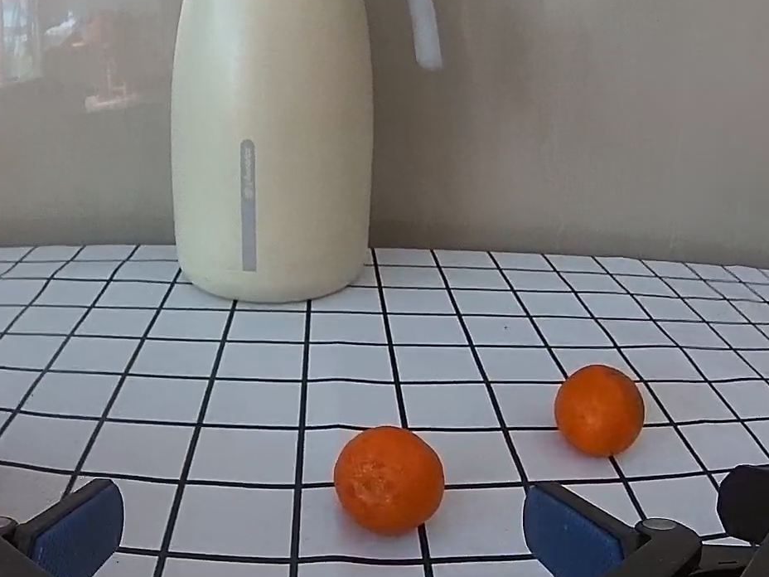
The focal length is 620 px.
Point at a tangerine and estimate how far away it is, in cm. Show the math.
Location: (387, 472)
Edge pixels: (349, 441), (428, 519)
Span in pixels = sqrt((428 - 349)^2 + (519 - 441)^2) = 111 px
Actual span ≈ 3.9 cm
Distance from the camera = focal length * actual span / span in pixels = 620 * 3.9 / 111 = 21.8 cm
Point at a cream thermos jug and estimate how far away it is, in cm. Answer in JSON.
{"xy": [272, 57], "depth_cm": 32.2}
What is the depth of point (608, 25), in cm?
42.2
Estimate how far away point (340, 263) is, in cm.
39.2
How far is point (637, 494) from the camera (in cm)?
23.4
